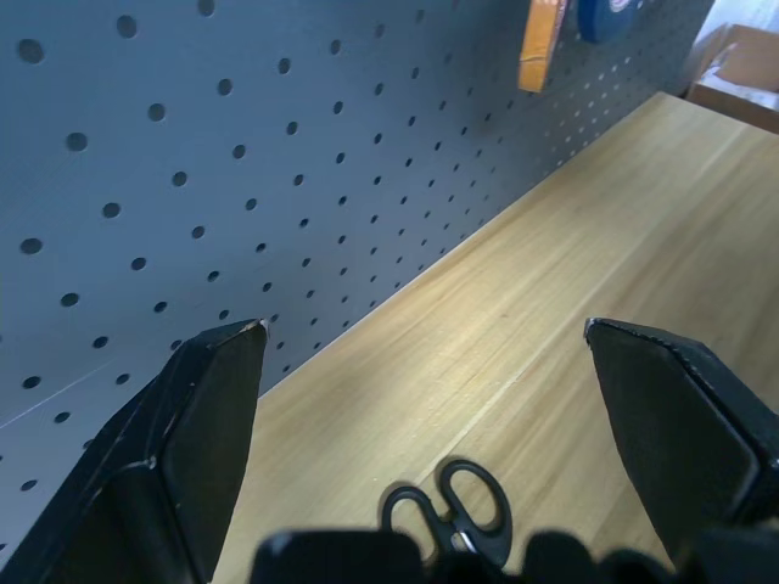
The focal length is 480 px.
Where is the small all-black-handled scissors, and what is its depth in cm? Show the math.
Location: (491, 542)
Edge pixels: (440, 553), (463, 458)
Apparent span = √((463 - 440)² + (553 - 458)²) = 98 px
Real span ≈ 4.8 cm
Depth = focal length · real span / apparent span = 480 · 4.8 / 98 = 23.5 cm
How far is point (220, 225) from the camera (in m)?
0.191
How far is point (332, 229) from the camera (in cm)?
24.5
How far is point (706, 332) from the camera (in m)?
0.325
